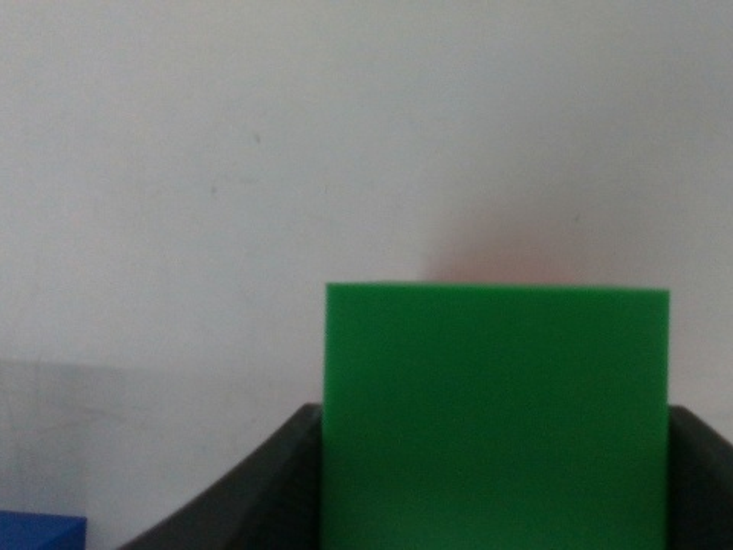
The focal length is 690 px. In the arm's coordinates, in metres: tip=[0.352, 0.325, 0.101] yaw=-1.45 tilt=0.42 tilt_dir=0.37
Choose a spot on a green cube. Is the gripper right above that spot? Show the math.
Green cube: pixel (497, 413)
Where the gripper would land: (490, 457)
Offset right in the image ≈ 0.002 m
Offset up in the image ≈ 0.009 m
Image right, in the arm's axes = (cos(yaw), sin(yaw)) = (cos(-1.45), sin(-1.45)) = (0.121, -0.993)
Image up, in the arm's axes = (-sin(yaw), cos(yaw)) = (0.993, 0.121)
Move = offset right × image right + offset up × image up = 0.002 × (0.121, -0.993) + 0.009 × (0.993, 0.121) = (0.009, -0.001) m
Target = tip + move = (0.352, 0.325) + (0.009, -0.001) = (0.361, 0.324) m
Length of the move = √(0.009² + (-0.001)²) = 0.009 m
Lined up (within 0.02 m)? 0.009 < 0.02, so yes
